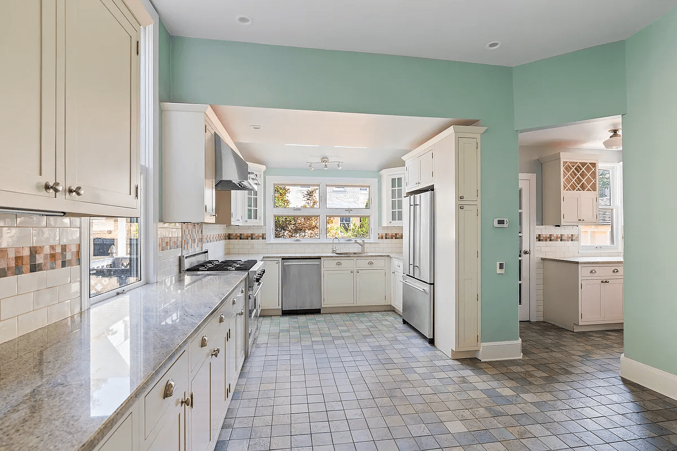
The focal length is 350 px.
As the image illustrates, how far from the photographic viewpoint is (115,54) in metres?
1.56

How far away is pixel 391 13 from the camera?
266 centimetres

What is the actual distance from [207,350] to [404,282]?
3341 millimetres

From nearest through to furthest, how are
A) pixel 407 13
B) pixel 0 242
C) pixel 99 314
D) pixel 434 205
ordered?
1. pixel 0 242
2. pixel 99 314
3. pixel 407 13
4. pixel 434 205

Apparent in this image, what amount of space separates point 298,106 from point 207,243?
2267 mm

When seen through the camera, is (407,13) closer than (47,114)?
No

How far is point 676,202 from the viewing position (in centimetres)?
276

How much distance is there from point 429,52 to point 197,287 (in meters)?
2.90

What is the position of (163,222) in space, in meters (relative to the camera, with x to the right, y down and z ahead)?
(-1.45, -0.02, 2.90)

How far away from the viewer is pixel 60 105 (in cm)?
120

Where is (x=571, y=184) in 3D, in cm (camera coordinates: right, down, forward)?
(332, -59, 501)

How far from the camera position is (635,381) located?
3.03m

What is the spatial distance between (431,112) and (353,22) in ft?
3.78

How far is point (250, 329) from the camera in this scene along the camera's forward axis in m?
3.56

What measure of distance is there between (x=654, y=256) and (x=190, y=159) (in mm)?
3931

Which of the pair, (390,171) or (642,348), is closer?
(642,348)

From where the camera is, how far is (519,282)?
5.25 metres

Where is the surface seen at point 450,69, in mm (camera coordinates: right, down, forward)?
(1118, -1562, 3506)

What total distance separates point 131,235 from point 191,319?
1186 millimetres

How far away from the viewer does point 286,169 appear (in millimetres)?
6273

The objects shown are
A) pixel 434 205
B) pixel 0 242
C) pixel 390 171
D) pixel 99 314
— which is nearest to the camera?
pixel 0 242

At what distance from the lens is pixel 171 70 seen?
9.97 feet

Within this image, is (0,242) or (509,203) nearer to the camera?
(0,242)
